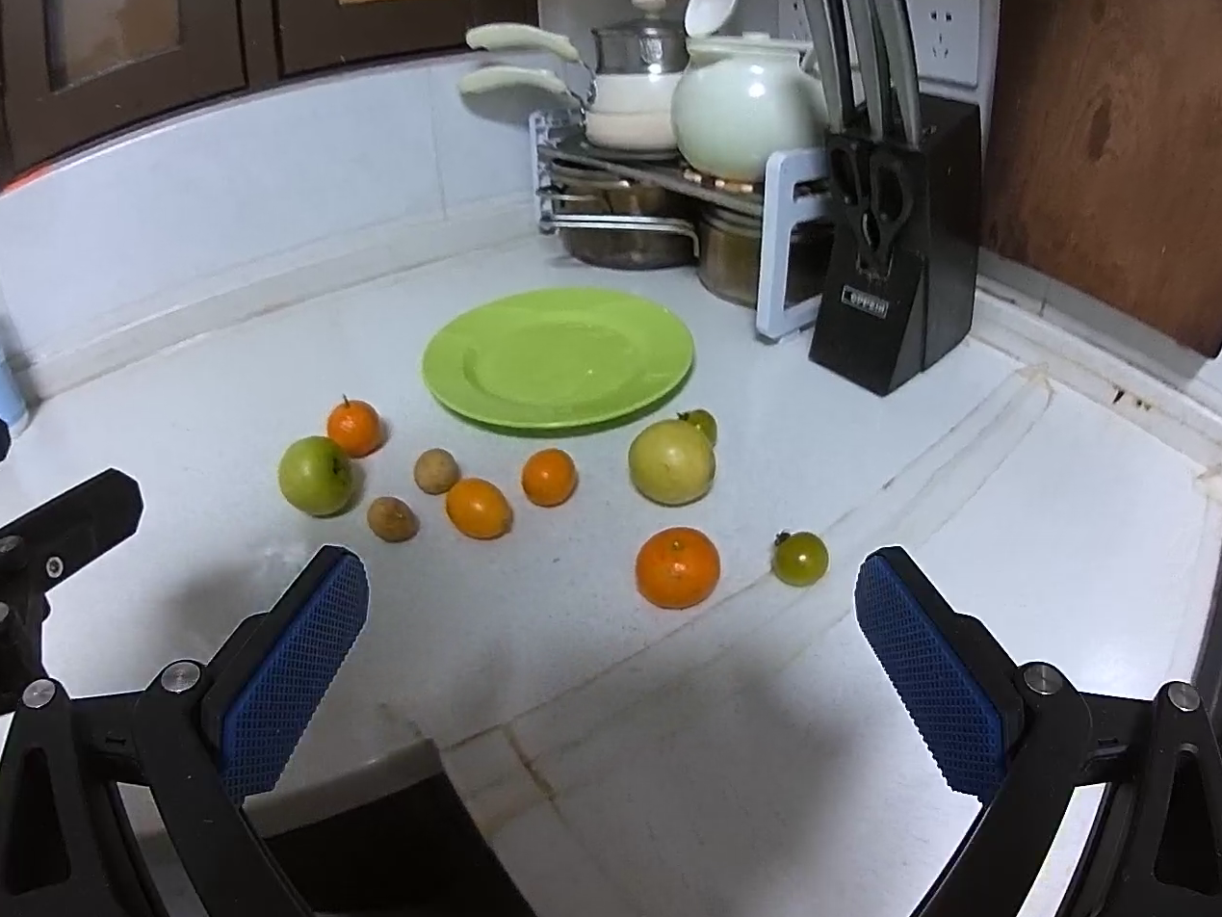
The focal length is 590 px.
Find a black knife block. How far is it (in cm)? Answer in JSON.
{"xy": [884, 325], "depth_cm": 41.8}
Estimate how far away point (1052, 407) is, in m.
0.41
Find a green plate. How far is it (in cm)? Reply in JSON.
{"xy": [547, 359], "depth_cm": 49.3}
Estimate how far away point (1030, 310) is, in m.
0.47
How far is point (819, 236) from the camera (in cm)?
50.7
